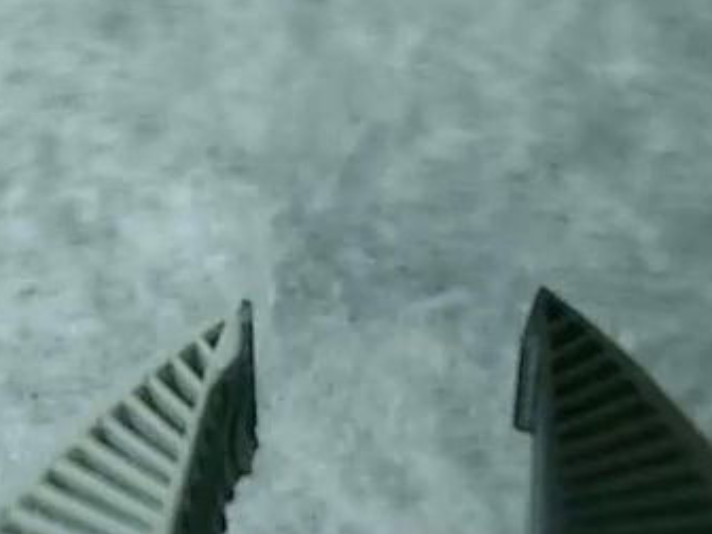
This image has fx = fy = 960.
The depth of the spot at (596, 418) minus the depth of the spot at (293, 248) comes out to -1 inch.
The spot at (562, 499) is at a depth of 4 inches.
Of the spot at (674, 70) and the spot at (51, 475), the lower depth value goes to the spot at (51, 475).
